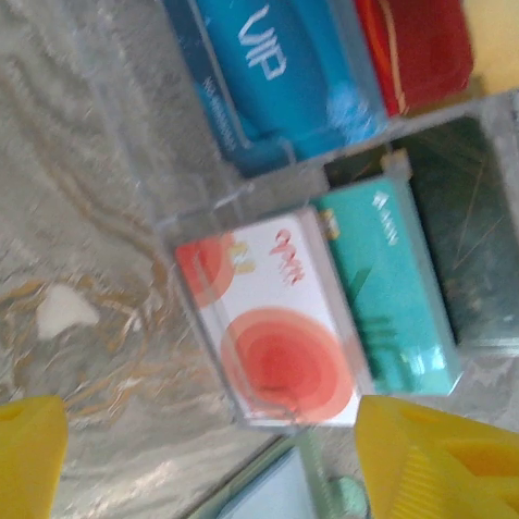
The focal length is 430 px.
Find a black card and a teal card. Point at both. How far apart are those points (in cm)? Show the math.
Black card: pixel (471, 259), depth ~ 14.9 cm
Teal card: pixel (384, 292), depth ~ 15.3 cm
Offset across the image ~ 3.2 cm
Depth offset = 15.3 - 14.9 = 0.4 cm
Straight-line distance = sqrt(offset across the image**2 + depth offset**2) = sqrt(3.2**2 + 0.4**2) = 3.2 cm
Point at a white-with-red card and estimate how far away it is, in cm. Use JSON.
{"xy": [281, 324], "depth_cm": 15.8}
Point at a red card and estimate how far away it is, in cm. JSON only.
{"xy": [422, 46], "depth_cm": 13.4}
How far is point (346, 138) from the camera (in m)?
0.141
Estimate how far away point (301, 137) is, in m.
0.146
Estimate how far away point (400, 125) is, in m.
0.145
